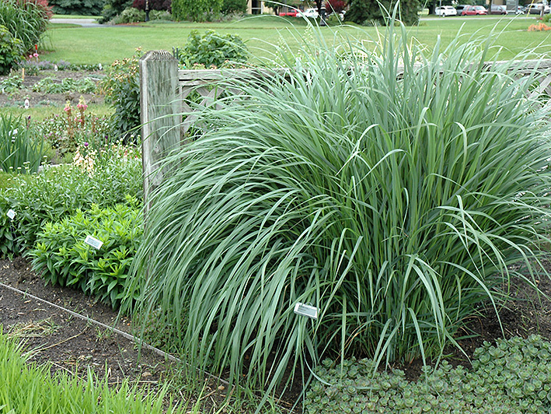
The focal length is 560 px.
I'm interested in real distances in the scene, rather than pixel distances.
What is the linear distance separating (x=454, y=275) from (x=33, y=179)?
327 centimetres

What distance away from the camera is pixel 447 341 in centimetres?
267

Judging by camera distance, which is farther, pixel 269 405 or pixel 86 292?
pixel 86 292

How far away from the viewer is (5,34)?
502 inches

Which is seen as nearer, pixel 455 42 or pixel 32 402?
pixel 32 402

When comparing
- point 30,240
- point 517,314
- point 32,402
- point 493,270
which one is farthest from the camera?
point 30,240

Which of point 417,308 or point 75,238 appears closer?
point 417,308

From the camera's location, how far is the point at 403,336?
2.39m

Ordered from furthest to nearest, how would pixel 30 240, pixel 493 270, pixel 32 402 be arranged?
1. pixel 30 240
2. pixel 493 270
3. pixel 32 402

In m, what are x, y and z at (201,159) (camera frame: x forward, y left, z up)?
(2.75, 0.36, 0.23)

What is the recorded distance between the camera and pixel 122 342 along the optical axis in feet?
9.86

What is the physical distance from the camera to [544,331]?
294 centimetres

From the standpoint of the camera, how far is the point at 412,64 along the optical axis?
2.59 m

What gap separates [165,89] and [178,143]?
1.00 feet

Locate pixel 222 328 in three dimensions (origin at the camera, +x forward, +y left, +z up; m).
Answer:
(2.58, 0.24, -0.55)

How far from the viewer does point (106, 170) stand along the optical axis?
4.35 metres

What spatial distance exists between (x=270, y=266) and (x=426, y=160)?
0.82 metres

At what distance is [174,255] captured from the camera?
2.40 meters

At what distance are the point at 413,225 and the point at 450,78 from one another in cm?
70

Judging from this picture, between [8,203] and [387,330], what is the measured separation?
2.96 meters

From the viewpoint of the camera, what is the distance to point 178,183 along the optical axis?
8.68ft

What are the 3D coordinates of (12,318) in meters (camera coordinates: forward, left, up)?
(3.28, 1.52, -0.64)

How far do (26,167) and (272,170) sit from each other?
3.33m
